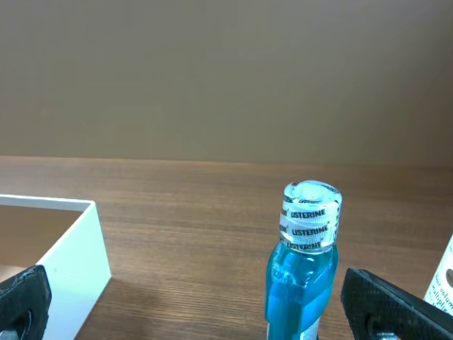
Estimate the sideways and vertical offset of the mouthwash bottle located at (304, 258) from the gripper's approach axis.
54 millimetres right, 42 millimetres down

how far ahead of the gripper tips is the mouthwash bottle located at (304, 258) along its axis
59 millimetres

